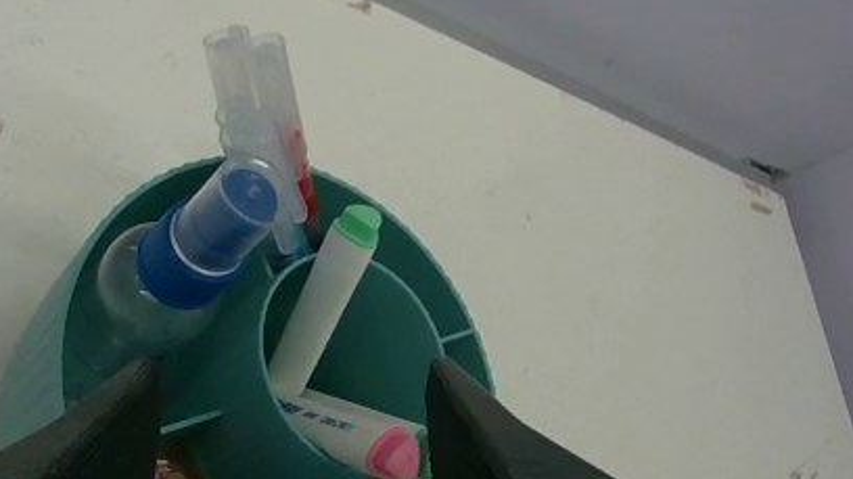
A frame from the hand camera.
> What left-right shift would put the TCP in line with the container at (404, 321)?
A) right 1.2 in
B) left 1.2 in
A
> Depth to the container at (404, 321), please.
A) 15.3 in
B) 9.4 in
C) 25.0 in
B
